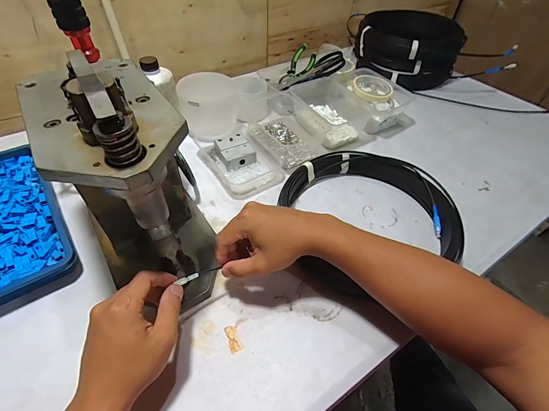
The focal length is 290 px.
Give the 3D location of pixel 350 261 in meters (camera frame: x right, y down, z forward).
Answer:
(0.085, 0.063, 0.330)

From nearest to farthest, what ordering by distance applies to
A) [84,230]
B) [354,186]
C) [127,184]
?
1. [127,184]
2. [84,230]
3. [354,186]

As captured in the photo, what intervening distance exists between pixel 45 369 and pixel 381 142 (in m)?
0.675

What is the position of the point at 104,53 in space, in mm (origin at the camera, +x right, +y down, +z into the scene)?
(-417, -375, 724)

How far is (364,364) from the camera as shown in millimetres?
347

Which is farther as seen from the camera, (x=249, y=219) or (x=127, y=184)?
(x=249, y=219)

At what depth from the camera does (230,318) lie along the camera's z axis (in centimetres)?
38.5

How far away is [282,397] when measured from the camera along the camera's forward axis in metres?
0.322

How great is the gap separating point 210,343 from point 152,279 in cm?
11.5

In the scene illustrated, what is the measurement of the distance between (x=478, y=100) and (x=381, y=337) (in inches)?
28.10

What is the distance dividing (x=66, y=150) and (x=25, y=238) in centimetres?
27.1

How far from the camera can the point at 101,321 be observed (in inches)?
10.86

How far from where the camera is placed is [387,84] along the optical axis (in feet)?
2.223

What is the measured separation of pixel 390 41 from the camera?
0.760 meters

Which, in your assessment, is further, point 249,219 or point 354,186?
point 354,186

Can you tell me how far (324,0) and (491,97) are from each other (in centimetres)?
60.5

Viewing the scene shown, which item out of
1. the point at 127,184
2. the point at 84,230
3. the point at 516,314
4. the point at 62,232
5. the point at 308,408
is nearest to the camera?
the point at 127,184

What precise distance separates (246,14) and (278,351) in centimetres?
90.8

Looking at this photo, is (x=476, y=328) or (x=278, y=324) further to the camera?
(x=278, y=324)

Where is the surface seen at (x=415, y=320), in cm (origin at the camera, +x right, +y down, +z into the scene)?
(15.0, 12.3, 31.3)

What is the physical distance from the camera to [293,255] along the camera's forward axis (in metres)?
0.346

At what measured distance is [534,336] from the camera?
27.2cm

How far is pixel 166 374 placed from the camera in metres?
0.338
